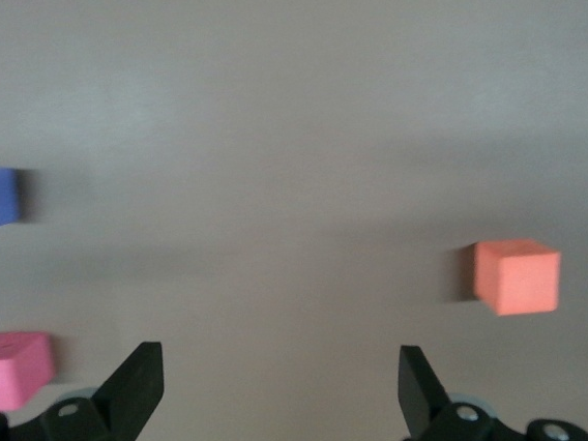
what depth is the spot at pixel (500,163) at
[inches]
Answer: 17.0
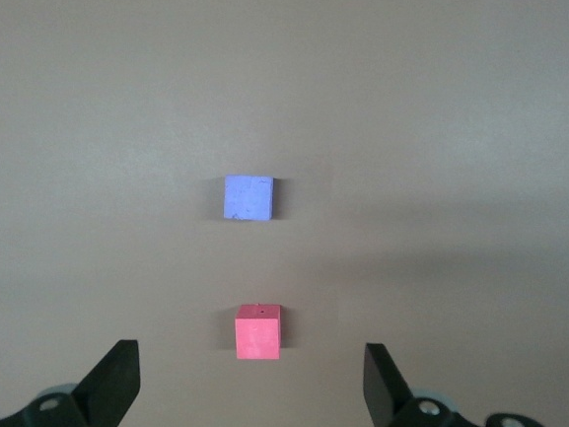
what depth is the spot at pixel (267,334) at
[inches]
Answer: 20.7
